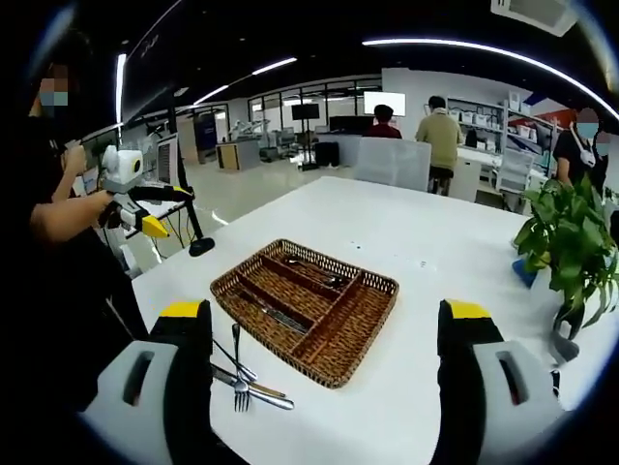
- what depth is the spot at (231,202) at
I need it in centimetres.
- I'd estimate 310.4 centimetres.
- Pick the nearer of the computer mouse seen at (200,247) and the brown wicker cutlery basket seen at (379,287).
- The brown wicker cutlery basket, I think.
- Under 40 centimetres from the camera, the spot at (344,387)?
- Yes
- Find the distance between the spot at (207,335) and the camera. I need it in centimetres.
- Its depth is about 7.5 centimetres.
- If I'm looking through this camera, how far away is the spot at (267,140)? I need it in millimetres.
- Depth: 5509 millimetres.
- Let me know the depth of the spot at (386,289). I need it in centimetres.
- Estimated at 42.0 centimetres.
